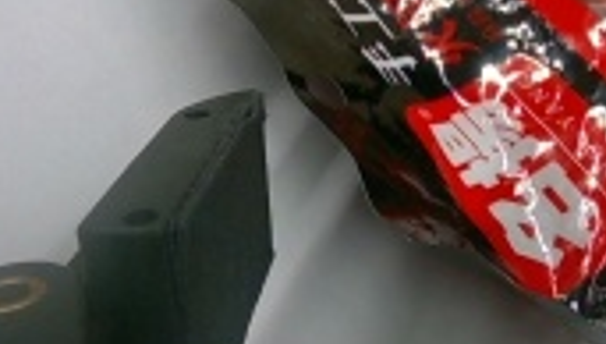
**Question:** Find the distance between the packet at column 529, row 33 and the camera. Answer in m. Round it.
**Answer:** It's about 0.14 meters away.

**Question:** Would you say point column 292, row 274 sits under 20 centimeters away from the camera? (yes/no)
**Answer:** Yes.

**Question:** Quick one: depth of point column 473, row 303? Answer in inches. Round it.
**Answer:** Estimated at 5 inches.

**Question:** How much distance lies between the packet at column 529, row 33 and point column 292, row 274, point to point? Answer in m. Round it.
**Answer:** Roughly 0.06 meters in a straight line.

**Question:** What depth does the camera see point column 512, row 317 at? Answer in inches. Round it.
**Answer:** The camera is 5 inches from point column 512, row 317.

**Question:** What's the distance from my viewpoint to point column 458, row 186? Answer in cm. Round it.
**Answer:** 12 centimeters from the camera.

